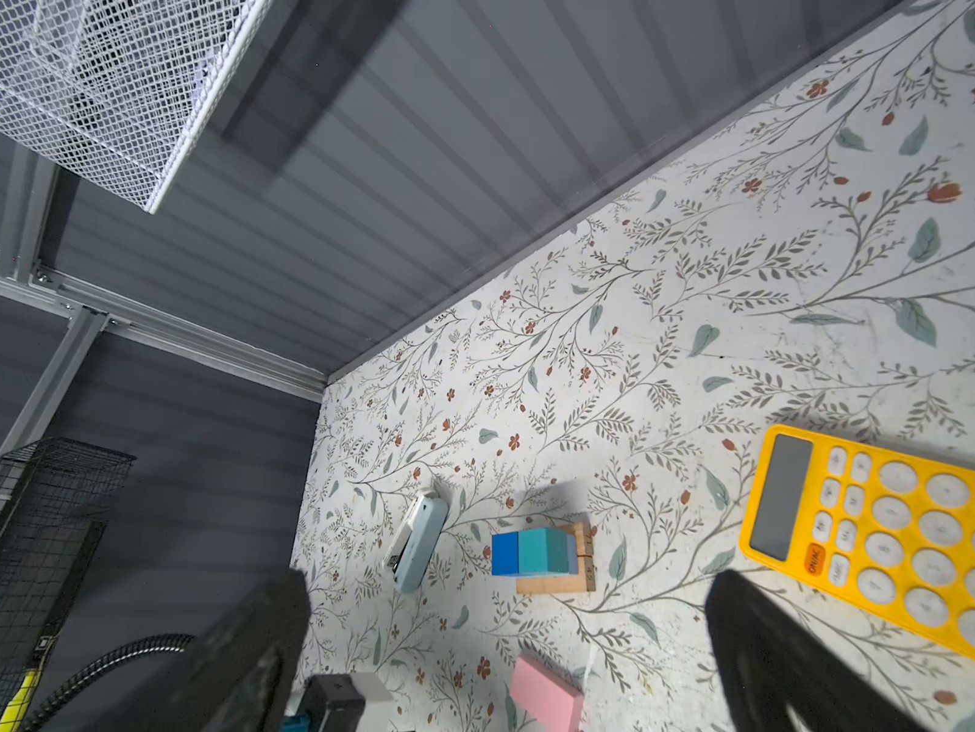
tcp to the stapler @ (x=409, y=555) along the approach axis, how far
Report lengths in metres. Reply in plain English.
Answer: The along-axis distance from the fingertips to the stapler @ (x=409, y=555) works out to 0.261 metres.
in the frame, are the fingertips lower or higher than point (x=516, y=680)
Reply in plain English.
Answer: In the frame, the fingertips appear higher than point (x=516, y=680).
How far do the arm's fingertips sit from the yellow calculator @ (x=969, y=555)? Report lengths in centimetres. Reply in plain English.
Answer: The yellow calculator @ (x=969, y=555) lies roughly 26.7 centimetres from the fingertips.
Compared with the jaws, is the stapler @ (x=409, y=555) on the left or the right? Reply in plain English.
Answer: With the gripper as reference, the stapler @ (x=409, y=555) sits to the left.
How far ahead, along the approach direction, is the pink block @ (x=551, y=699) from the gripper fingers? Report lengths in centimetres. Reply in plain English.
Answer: The pink block @ (x=551, y=699) lies ahead of the gripper tips, along the gripper axis, by 11.2 centimetres.
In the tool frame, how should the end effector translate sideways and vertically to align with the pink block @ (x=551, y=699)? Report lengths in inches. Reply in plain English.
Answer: Aligning the claw with the pink block @ (x=551, y=699) in the end effector's frame takes 1.4 inches right and 11.1 inches down.
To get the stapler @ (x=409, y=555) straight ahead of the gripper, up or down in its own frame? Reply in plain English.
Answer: In the gripper's own frame, pointing straight at the stapler @ (x=409, y=555) requires the gripper to move down.
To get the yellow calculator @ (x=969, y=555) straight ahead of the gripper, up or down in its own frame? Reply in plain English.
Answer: For pointing at the yellow calculator @ (x=969, y=555), the required vertical shift in the gripper frame is down.
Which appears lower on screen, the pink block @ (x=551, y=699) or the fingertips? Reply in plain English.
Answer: The pink block @ (x=551, y=699) is lower in the 2D image.
